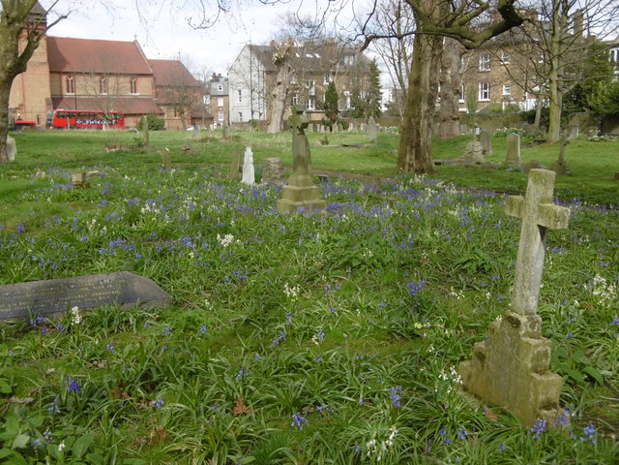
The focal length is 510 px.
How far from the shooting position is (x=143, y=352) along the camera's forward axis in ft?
13.4

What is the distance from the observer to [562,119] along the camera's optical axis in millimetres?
40250

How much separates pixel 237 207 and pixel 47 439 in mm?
6530

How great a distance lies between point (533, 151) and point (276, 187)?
1828cm

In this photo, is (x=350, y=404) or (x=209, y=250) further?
(x=209, y=250)

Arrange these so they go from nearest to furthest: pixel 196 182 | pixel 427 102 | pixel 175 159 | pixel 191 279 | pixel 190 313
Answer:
1. pixel 190 313
2. pixel 191 279
3. pixel 196 182
4. pixel 427 102
5. pixel 175 159

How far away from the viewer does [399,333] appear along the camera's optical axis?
4.70 metres

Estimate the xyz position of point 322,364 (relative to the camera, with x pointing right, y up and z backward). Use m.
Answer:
(0.10, -1.05, -4.09)

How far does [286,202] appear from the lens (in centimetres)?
977

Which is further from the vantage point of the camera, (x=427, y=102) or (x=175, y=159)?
(x=175, y=159)

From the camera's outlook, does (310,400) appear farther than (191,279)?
No

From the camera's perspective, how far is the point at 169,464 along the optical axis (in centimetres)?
304

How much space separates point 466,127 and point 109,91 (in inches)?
2102

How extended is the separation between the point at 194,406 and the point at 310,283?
9.06 feet

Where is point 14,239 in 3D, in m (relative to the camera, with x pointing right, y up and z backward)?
(-4.05, -0.10, -7.02)

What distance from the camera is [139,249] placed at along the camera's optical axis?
6.83 m

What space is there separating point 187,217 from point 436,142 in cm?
2430

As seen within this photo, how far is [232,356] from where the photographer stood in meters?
4.36

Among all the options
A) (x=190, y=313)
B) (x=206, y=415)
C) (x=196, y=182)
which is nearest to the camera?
(x=206, y=415)

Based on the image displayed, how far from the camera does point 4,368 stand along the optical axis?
4027 millimetres

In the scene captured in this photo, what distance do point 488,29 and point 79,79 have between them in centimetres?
7348

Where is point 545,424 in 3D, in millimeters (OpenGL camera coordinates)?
(1404, -1145, -3059)

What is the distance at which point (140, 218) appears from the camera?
317 inches
